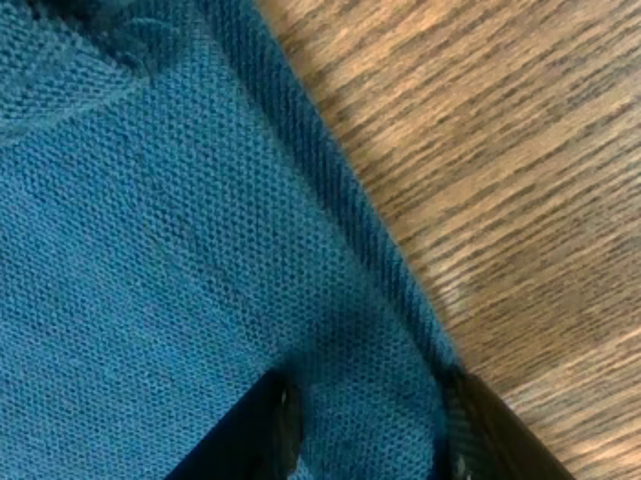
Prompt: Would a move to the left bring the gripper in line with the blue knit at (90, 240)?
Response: Yes

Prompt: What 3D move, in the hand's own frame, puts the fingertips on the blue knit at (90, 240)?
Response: 4.4 cm to the left, 2.4 cm up, 0.8 cm forward

